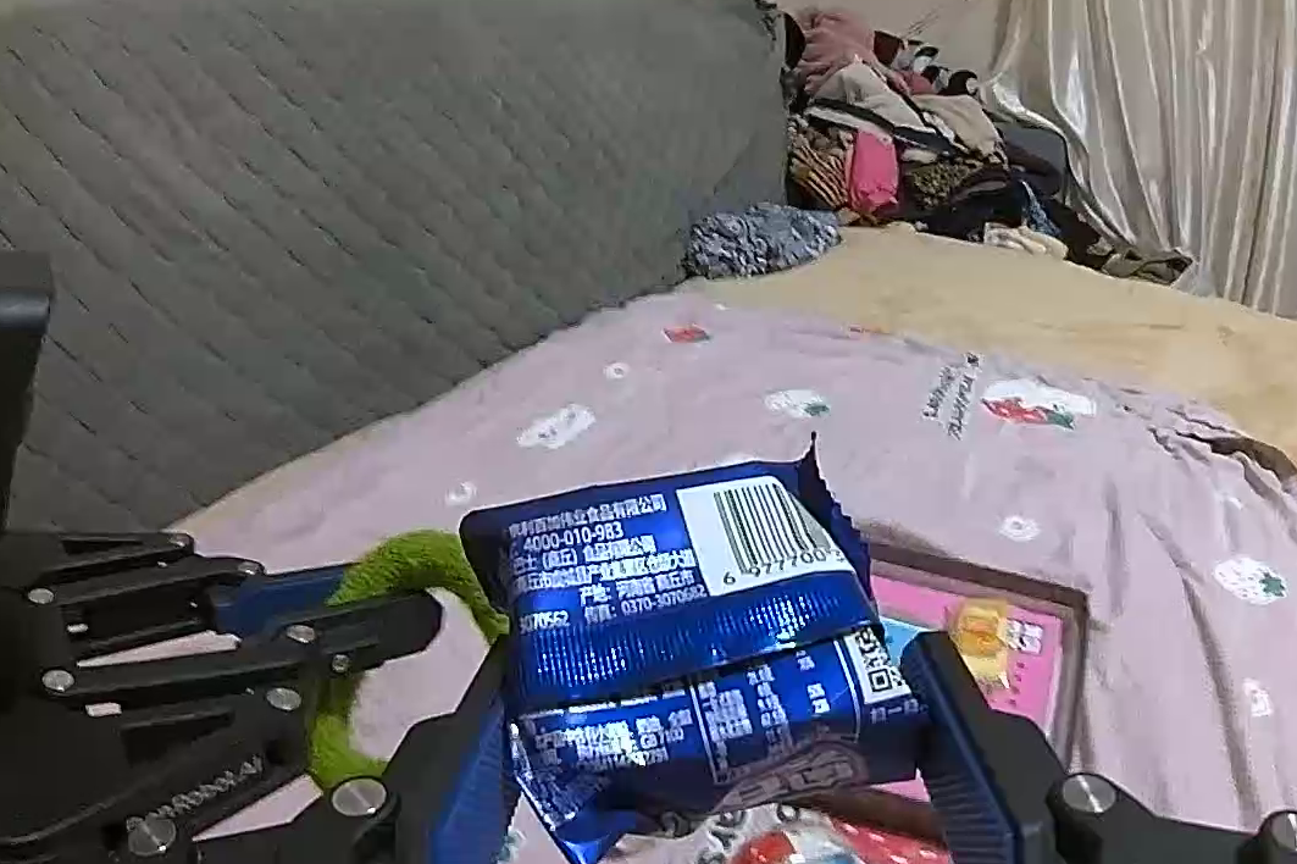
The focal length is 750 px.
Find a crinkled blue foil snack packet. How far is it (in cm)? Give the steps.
Pixel: (696, 644)
Edges: (511, 705), (865, 587)
Apparent span = √((865 − 511)² + (705 − 587)²) = 373 px
Real span ≈ 5.4 cm
Distance = focal length × real span ÷ apparent span = 750 × 5.4 ÷ 373 = 10.9 cm
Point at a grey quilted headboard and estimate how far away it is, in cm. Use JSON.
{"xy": [309, 193], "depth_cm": 72.8}
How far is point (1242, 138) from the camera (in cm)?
195.6
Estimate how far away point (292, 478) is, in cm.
69.5
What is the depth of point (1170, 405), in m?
0.837
